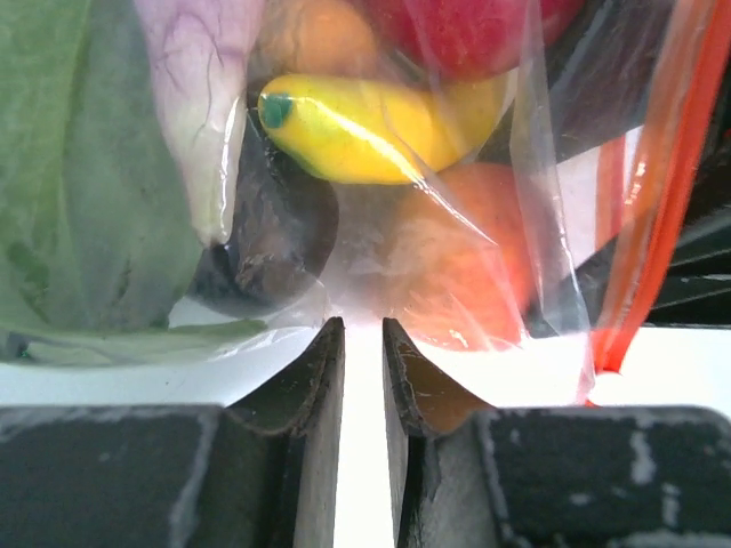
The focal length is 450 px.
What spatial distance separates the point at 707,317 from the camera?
132 mm

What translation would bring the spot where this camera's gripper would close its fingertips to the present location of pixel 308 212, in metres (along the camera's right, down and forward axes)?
(-0.020, -0.041, 0.014)

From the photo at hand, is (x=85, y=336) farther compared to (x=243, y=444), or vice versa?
(x=85, y=336)

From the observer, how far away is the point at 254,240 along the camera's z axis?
163mm

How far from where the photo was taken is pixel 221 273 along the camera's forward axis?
163 millimetres

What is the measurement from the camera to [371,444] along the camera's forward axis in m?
0.195

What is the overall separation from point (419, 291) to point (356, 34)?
94mm

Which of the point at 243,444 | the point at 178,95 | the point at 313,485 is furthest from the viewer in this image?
the point at 178,95

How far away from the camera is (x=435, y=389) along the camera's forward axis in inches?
3.44

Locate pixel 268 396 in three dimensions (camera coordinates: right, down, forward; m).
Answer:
(-0.019, 0.023, 0.084)

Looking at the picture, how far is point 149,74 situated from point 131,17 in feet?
0.067

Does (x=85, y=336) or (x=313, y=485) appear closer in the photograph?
(x=313, y=485)

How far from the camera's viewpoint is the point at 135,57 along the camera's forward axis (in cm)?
15.3

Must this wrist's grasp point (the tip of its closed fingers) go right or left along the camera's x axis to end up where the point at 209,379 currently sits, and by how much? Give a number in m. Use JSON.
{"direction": "left", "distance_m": 0.061}

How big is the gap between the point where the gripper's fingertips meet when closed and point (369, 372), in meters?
0.047

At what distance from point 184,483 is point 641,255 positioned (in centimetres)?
12.4

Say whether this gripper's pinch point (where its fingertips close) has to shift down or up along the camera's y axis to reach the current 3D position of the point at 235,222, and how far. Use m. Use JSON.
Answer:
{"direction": "up", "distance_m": 0.037}

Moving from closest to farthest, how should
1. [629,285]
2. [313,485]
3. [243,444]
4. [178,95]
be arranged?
[243,444] < [313,485] < [629,285] < [178,95]

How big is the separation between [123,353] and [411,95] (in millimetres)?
139

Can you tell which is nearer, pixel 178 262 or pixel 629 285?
pixel 629 285

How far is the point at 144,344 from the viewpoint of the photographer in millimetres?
162

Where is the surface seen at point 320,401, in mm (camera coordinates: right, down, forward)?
(-9, 23, 82)

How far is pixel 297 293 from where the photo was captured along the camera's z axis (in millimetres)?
173

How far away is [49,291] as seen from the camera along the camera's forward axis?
0.152 meters

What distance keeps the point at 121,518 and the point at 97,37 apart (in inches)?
6.85

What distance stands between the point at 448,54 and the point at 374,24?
0.027 m

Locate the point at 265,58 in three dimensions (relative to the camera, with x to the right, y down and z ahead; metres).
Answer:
(-0.035, -0.074, 0.152)
